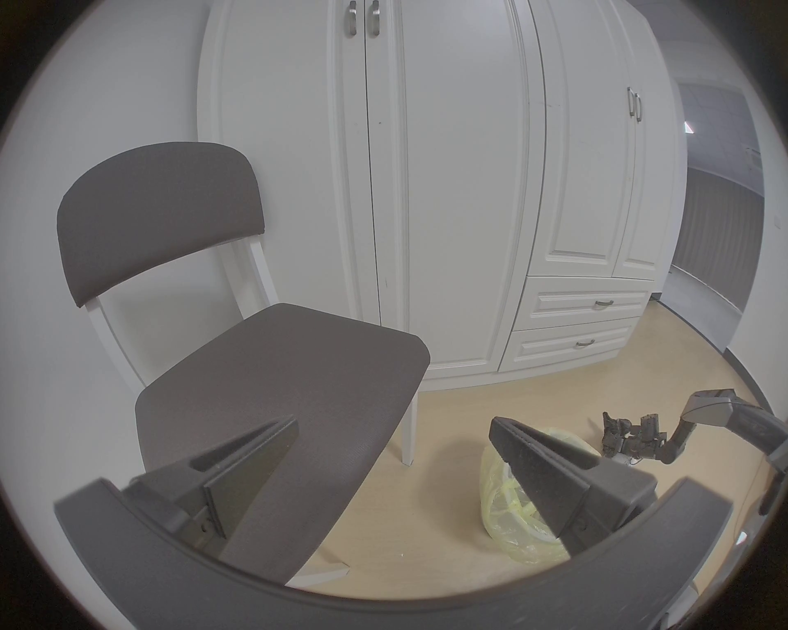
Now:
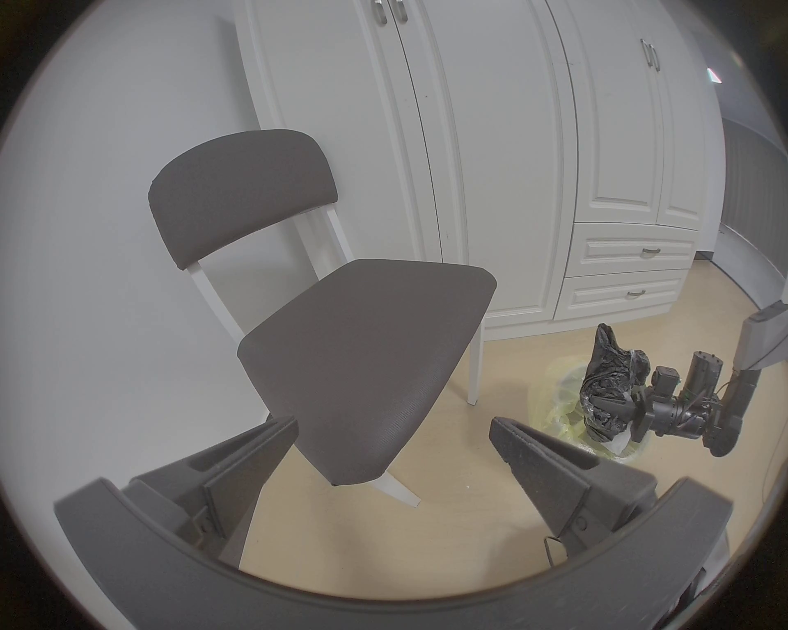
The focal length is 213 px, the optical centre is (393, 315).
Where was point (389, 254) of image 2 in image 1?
[320, 298]
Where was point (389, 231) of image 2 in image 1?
[321, 272]
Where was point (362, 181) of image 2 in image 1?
[294, 213]
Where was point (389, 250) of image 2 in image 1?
[320, 293]
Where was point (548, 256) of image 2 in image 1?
[496, 310]
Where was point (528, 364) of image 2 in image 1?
[470, 419]
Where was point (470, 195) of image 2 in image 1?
[415, 241]
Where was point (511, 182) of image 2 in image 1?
[464, 230]
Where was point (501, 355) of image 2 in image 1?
[441, 408]
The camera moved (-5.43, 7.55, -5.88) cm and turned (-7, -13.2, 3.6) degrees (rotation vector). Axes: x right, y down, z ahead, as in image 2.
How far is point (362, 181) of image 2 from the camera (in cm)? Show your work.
Same point in image 1: (294, 213)
Lens distortion: too large to triangulate
Estimated depth ~ 47.5 cm
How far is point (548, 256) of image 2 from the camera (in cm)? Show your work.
Same point in image 1: (496, 310)
Lens distortion: too large to triangulate
Estimated depth ~ 53.8 cm
